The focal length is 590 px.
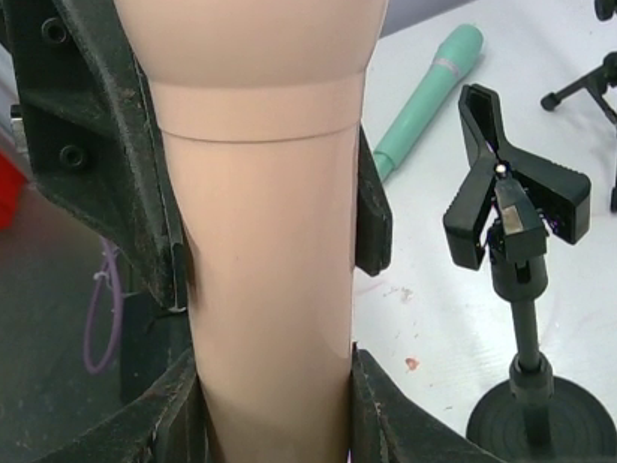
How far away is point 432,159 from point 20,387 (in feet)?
1.782

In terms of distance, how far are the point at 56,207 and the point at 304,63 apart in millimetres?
858

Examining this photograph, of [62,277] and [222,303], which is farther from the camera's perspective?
[62,277]

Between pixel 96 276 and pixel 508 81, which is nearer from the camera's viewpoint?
pixel 508 81

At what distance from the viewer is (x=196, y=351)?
0.115 metres

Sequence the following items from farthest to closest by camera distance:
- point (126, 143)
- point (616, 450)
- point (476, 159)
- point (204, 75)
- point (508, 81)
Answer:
1. point (508, 81)
2. point (616, 450)
3. point (476, 159)
4. point (126, 143)
5. point (204, 75)

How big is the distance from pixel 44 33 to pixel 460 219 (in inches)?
5.64

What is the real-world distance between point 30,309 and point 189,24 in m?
0.760

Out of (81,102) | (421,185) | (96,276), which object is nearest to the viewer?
(81,102)

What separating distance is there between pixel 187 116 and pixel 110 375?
60.6cm

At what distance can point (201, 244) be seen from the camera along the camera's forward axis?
100 millimetres

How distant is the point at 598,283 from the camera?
50.3cm

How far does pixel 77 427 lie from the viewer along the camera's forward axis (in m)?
0.608

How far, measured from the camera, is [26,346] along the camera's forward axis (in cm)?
71.0

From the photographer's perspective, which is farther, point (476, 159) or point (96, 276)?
point (96, 276)

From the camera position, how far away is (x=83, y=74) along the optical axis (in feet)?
0.473

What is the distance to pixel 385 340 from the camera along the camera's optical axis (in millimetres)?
543

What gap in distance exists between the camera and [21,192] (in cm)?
91.8

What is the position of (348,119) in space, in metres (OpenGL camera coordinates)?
(0.006, 0.018, -0.096)

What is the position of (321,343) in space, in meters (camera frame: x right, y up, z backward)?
(0.002, -0.021, -0.110)

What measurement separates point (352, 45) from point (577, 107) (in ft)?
2.015

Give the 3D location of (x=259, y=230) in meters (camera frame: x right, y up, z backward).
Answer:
(-0.008, 0.000, -0.096)

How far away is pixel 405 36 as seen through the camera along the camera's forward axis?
80.5 cm
